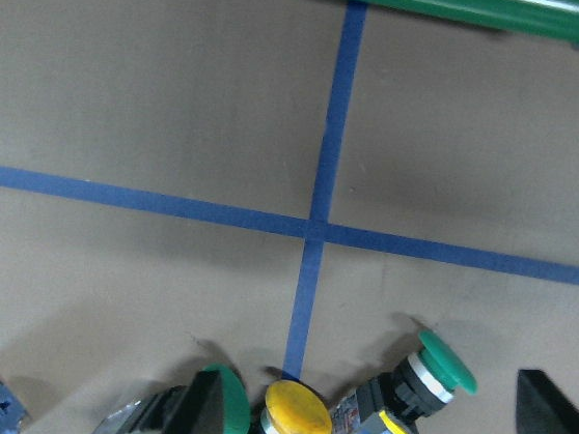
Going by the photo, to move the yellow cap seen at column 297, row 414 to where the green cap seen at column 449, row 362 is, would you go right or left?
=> right
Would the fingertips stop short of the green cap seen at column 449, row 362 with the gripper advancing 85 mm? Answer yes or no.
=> no
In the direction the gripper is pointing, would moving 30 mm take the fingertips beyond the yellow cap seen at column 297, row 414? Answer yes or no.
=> no
